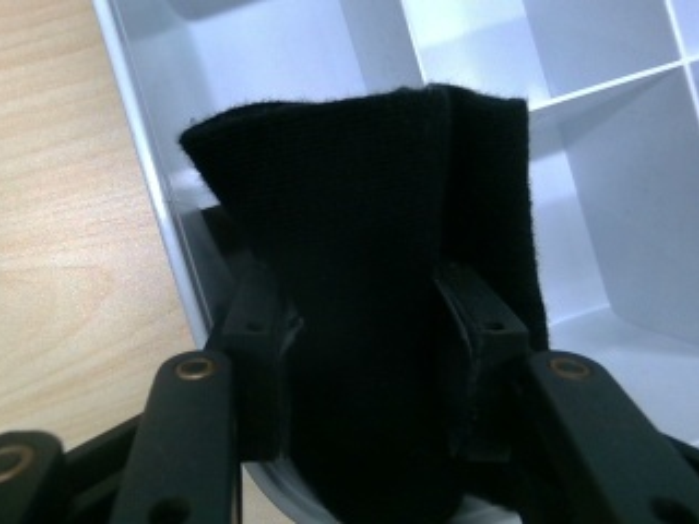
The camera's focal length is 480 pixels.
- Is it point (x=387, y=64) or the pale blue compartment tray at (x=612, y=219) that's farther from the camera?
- Probably the pale blue compartment tray at (x=612, y=219).
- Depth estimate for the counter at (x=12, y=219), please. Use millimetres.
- The counter at (x=12, y=219) sits about 153 mm away.
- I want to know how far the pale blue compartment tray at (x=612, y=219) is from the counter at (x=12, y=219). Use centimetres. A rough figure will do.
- About 20 cm, straight-line.
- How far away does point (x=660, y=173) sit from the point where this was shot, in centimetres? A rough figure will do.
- Looks like 13 cm.
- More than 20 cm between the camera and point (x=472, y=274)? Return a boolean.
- False
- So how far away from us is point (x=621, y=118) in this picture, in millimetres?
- It's roughly 142 mm from the lens.
